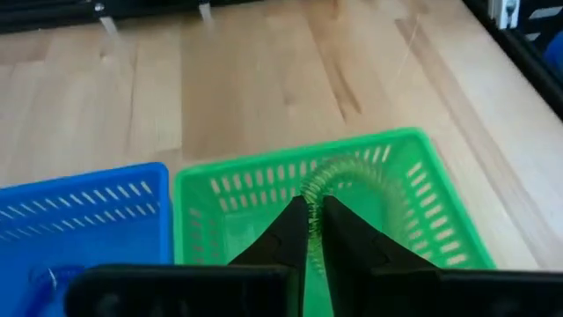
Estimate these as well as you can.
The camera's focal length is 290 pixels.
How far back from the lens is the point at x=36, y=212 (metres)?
0.174
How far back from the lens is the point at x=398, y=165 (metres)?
0.189
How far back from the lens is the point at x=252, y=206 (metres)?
0.201
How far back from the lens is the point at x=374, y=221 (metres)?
0.201
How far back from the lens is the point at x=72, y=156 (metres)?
0.236
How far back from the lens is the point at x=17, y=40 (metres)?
0.307
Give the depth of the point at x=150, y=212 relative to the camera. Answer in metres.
0.198
